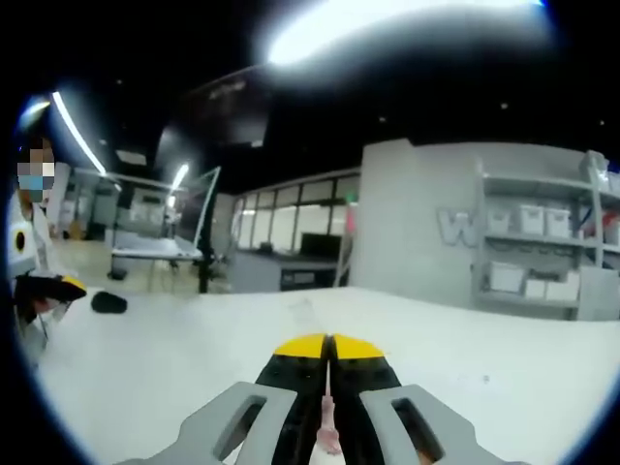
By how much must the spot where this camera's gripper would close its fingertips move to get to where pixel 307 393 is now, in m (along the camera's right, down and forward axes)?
(-0.017, -0.003, -0.072)

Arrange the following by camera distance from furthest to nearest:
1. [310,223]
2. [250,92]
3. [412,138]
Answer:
[310,223] > [412,138] > [250,92]

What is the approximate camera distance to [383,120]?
2387 mm

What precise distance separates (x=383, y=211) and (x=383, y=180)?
49.2 cm

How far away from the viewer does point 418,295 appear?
99.34 inches

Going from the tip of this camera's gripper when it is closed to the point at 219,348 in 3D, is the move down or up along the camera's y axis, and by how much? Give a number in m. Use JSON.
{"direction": "down", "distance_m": 0.134}

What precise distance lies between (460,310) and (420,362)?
0.555m

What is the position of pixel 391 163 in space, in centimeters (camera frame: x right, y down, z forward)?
(107.2, -119.5, 291.7)

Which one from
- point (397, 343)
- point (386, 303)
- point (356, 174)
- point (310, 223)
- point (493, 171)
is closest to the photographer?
point (397, 343)

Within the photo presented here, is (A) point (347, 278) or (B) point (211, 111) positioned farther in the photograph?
(A) point (347, 278)

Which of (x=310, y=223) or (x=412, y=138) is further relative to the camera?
(x=310, y=223)

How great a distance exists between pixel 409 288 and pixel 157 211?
5212mm

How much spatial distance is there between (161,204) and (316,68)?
166.87 inches

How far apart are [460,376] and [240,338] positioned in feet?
1.397

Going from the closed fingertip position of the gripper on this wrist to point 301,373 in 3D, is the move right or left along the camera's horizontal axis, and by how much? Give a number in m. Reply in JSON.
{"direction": "left", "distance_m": 0.020}

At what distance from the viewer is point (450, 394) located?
0.662ft

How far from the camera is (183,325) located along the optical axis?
12.69 inches

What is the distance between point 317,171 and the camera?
4.093 meters

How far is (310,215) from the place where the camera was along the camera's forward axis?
4.309m

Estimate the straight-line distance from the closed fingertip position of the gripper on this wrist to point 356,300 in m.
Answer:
0.697

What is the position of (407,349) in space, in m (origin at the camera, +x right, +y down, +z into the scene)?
(0.187, 0.242, 0.381)

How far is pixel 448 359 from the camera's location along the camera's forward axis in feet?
1.031

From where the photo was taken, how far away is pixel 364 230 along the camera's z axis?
121.79 inches

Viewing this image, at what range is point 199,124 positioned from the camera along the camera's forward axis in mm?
530

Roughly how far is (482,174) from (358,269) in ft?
7.186

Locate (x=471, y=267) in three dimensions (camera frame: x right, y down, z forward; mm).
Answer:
(1903, 357, 2123)
